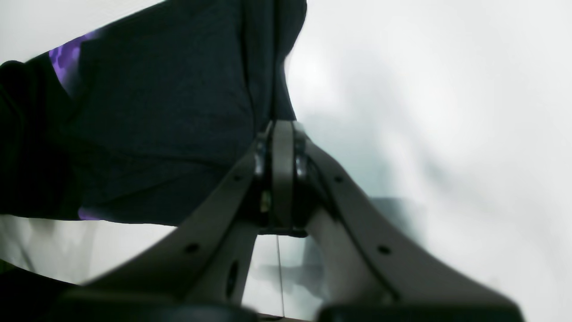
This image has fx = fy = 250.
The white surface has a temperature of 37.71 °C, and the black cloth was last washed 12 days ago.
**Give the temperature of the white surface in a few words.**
37.71 °C

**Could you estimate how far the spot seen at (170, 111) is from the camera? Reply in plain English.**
In camera coordinates, the spot seen at (170, 111) has a depth of 20.6 cm.

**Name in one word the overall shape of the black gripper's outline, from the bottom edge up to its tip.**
Triangle

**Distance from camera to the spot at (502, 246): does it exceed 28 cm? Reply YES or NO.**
NO.

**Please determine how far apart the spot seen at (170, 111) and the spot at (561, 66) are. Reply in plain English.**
Measured point to point, the spot seen at (170, 111) and the spot at (561, 66) are 26.9 cm apart.

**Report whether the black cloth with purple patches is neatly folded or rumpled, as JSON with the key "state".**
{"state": "rumpled"}

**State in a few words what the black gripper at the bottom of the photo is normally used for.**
Grasping and moving objects

